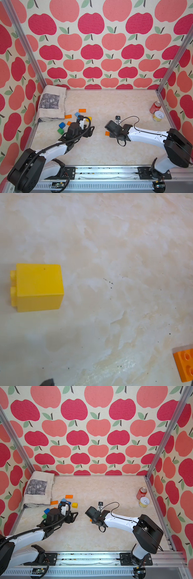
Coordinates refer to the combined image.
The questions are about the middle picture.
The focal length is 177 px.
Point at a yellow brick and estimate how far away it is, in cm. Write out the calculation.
Location: (37, 286)
Opposite edges: (37, 264), (37, 310)
Span in the image = 310 − 264 = 46 px
Physical span ≈ 4.3 cm
Depth = focal length × physical span / span in the image = 177 × 4.3 / 46 = 16.5 cm
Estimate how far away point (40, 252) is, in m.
0.211
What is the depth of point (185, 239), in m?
0.377
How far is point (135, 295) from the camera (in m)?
0.243
